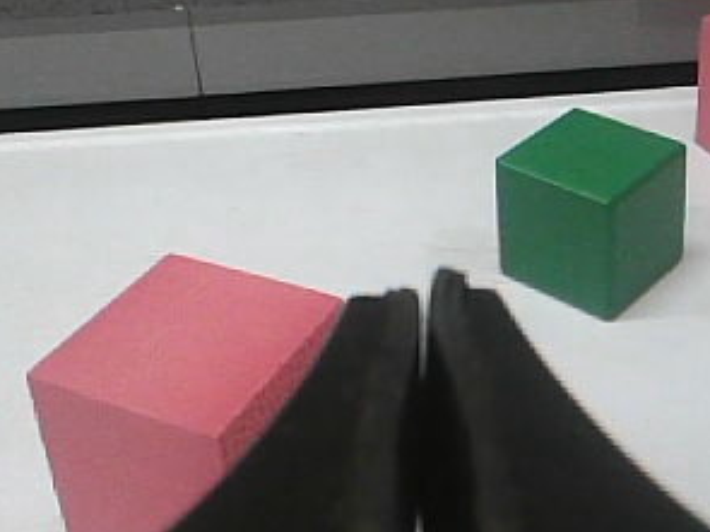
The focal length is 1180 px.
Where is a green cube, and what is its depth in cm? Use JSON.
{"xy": [593, 186], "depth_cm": 38.4}
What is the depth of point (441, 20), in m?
0.531
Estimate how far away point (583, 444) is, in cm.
8.7
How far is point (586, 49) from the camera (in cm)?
53.9
